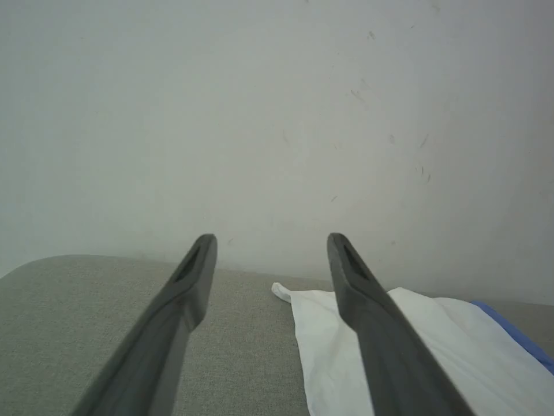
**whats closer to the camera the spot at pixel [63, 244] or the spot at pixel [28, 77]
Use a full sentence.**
Between the spot at pixel [63, 244] and the spot at pixel [28, 77], the one that comes first in depth is the spot at pixel [28, 77].

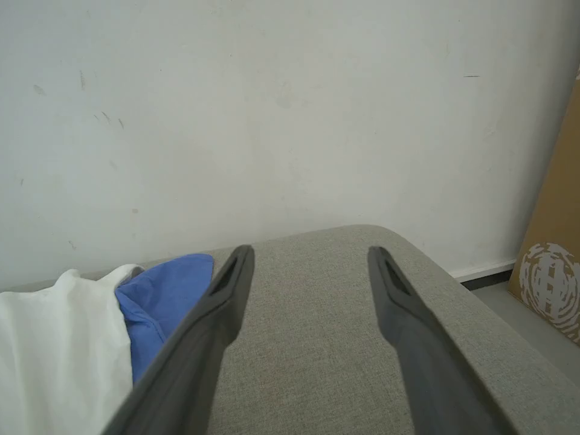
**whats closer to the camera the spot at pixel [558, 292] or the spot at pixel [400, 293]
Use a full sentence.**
Between the spot at pixel [558, 292] and the spot at pixel [400, 293], the one that comes first in depth is the spot at pixel [400, 293].

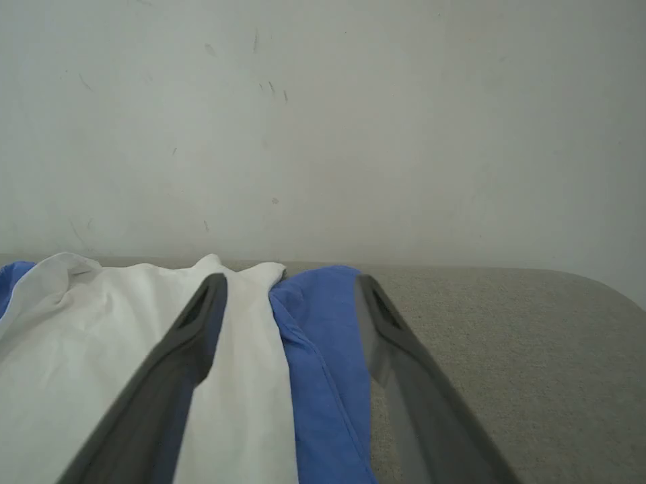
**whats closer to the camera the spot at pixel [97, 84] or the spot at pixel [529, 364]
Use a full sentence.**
Between the spot at pixel [97, 84] and the spot at pixel [529, 364], the one that comes first in depth is the spot at pixel [529, 364].

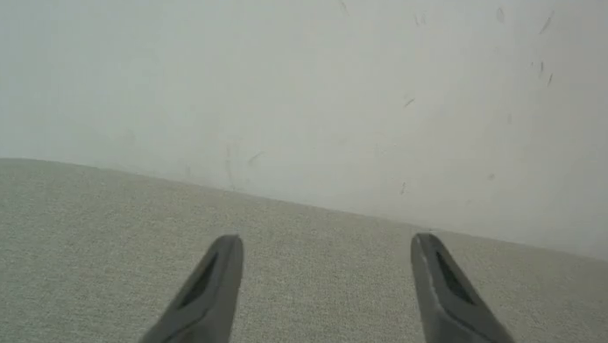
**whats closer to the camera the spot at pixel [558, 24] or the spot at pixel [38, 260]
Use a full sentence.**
Between the spot at pixel [558, 24] and the spot at pixel [38, 260], the one that comes first in depth is the spot at pixel [38, 260].

